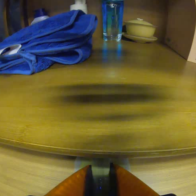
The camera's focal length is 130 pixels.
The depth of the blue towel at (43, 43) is 14.4 centimeters.
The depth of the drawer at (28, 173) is 13.8 centimeters.
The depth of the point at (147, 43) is 30.0 centimeters.
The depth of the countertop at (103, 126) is 8.7 centimeters.
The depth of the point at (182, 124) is 8.4 centimeters.
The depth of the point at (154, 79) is 13.9 centimeters.
